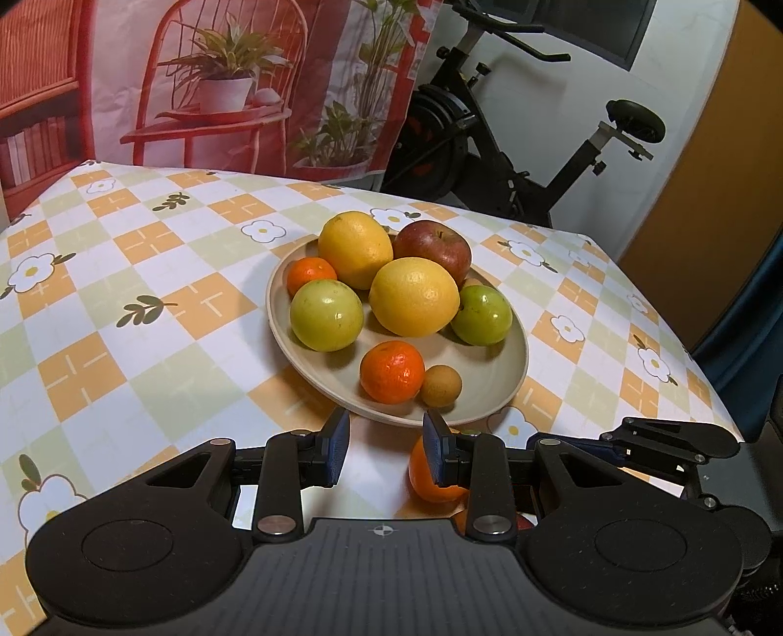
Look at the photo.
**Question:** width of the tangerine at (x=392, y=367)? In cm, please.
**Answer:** Approximately 4 cm.

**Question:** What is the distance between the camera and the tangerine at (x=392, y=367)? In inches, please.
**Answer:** Approximately 8 in.

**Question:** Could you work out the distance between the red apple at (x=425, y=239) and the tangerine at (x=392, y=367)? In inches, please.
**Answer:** Approximately 5 in.

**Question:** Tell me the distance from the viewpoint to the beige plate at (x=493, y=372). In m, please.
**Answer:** Approximately 0.26 m.

